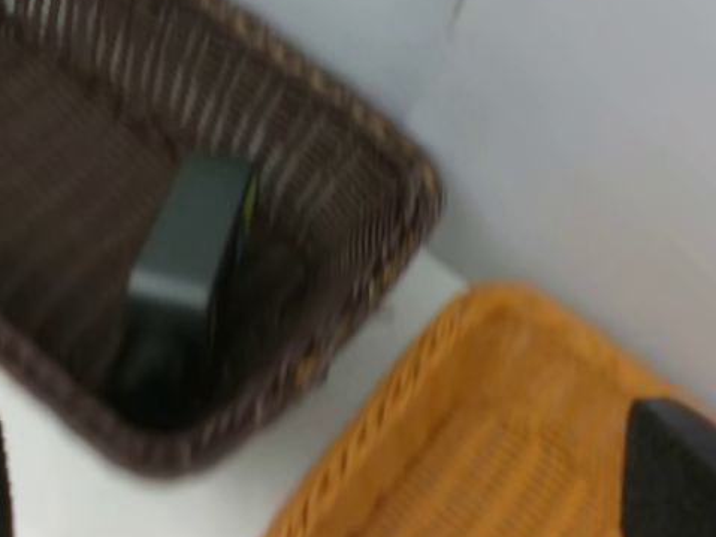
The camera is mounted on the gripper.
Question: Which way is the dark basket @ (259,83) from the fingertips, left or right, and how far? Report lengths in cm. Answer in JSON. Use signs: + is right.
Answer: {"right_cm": -0.8}

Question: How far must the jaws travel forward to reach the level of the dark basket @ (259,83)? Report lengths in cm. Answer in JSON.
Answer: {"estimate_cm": 34.4}

